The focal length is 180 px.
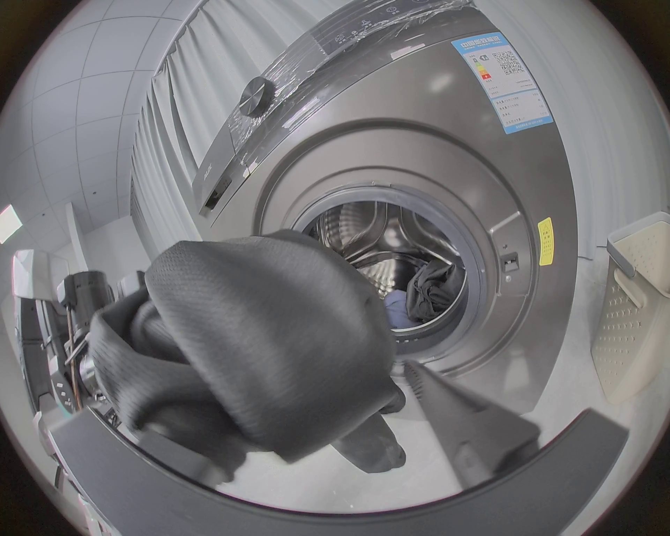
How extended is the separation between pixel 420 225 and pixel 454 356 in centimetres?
32.9

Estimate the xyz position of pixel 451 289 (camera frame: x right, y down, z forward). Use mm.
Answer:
(241, 45, 337)

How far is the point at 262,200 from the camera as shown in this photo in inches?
10.58

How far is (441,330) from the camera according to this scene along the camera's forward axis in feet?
0.942

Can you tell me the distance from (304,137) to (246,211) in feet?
0.551

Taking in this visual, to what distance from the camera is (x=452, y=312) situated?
28.5cm

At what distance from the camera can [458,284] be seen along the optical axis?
326 millimetres

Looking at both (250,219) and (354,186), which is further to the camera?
(250,219)

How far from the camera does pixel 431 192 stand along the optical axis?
0.174 metres

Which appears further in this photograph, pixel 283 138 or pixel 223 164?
pixel 223 164

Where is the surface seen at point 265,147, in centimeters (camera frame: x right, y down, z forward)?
(-9.8, -17.0, 21.7)

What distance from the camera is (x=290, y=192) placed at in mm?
248

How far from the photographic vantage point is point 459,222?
170 millimetres

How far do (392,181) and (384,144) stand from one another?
41 millimetres

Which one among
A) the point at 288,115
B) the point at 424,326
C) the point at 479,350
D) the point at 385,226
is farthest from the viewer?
the point at 385,226

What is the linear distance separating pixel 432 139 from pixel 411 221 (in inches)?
12.80

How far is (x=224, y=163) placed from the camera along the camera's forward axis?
256 millimetres

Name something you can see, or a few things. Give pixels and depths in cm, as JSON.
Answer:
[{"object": "pale blue cloth", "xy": [397, 307], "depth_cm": 41.9}]
